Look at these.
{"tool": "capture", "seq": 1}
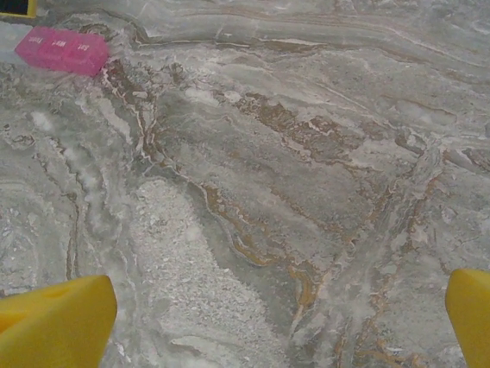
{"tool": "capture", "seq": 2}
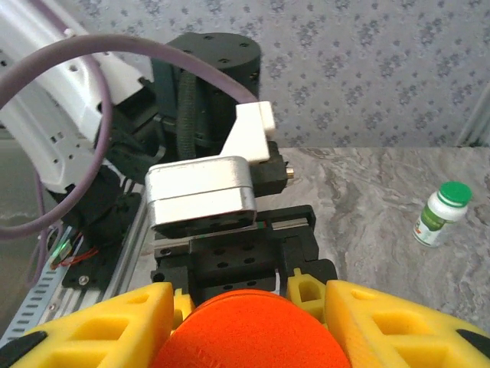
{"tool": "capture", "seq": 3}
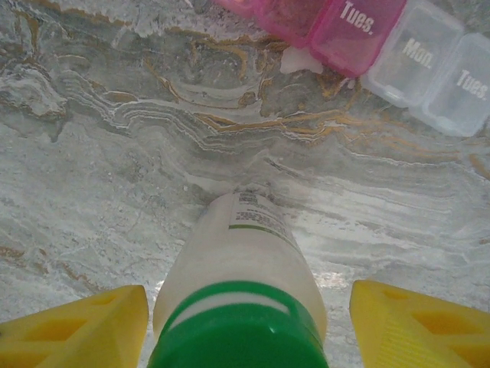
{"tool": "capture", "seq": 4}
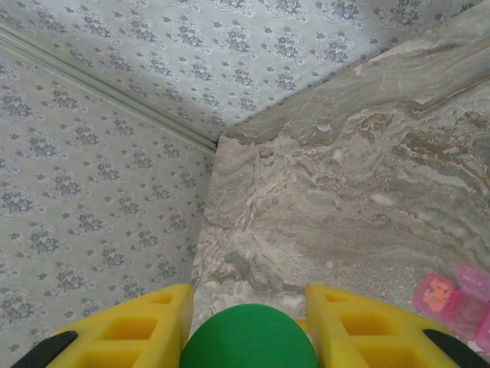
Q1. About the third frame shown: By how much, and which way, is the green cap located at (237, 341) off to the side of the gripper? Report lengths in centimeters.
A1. Left 0.3 centimeters

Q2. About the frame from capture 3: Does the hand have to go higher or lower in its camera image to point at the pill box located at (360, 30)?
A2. Up

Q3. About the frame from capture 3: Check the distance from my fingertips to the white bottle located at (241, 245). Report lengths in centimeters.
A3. Roughly 1.9 centimeters

